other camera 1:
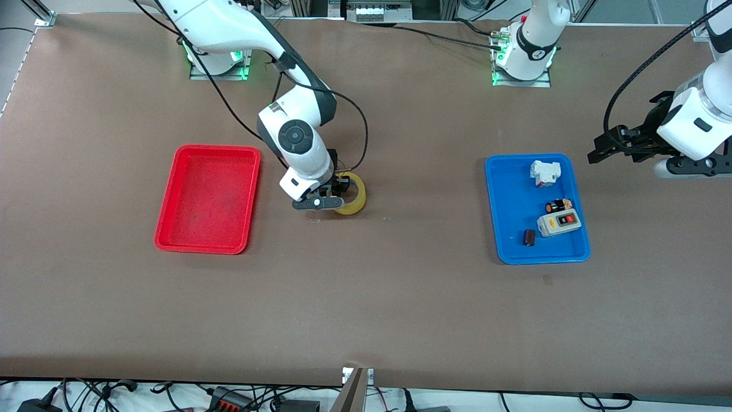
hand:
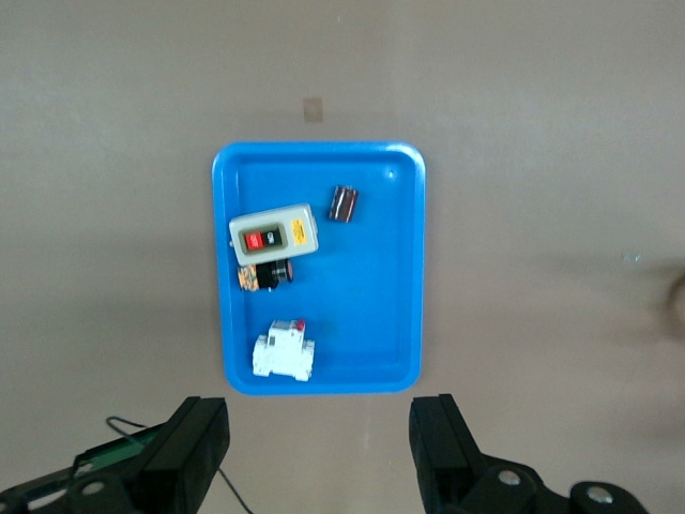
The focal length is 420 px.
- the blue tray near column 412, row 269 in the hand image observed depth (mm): 539
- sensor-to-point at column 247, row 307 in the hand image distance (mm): 568
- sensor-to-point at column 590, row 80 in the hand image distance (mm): 526
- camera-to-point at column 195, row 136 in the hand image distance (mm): 524
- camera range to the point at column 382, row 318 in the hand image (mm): 578
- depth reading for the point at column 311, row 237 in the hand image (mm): 502
